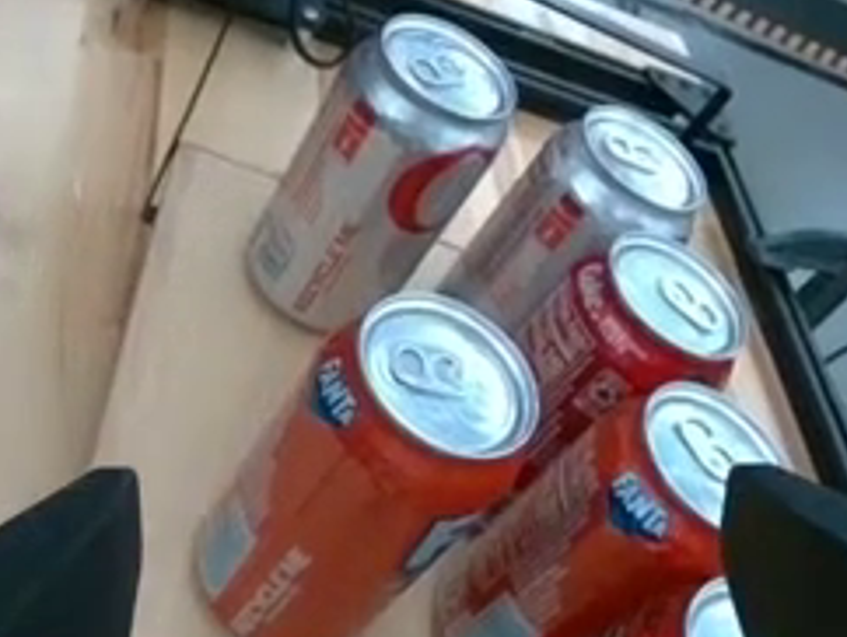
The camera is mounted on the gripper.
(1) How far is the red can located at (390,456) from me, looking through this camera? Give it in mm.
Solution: approx. 290mm
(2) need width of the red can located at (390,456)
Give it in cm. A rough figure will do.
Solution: approx. 6cm
